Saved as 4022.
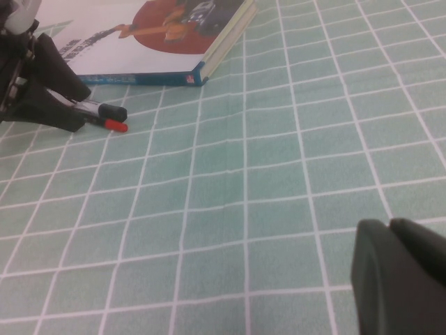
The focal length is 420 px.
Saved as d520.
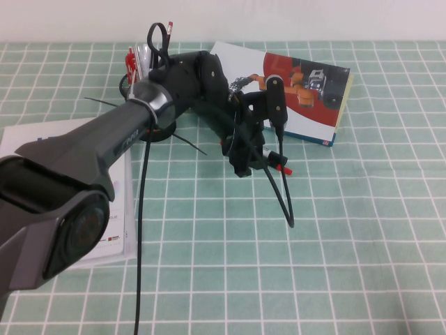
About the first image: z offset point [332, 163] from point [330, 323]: 9.6 centimeters
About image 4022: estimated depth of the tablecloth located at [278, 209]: 30.7 centimeters
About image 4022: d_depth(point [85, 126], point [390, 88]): 7.5 centimeters
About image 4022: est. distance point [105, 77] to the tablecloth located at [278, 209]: 30.7 centimeters
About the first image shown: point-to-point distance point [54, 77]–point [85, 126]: 5.9 centimeters
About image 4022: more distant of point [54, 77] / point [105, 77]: Point [105, 77]
